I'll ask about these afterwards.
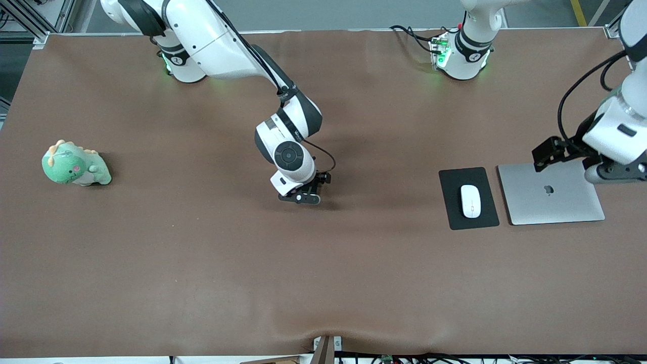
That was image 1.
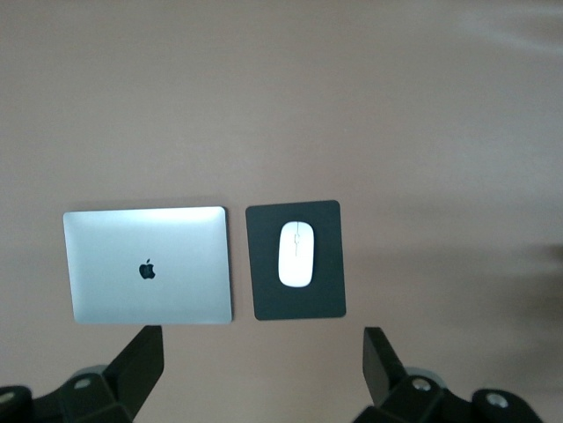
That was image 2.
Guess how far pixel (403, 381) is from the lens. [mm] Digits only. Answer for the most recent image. 111
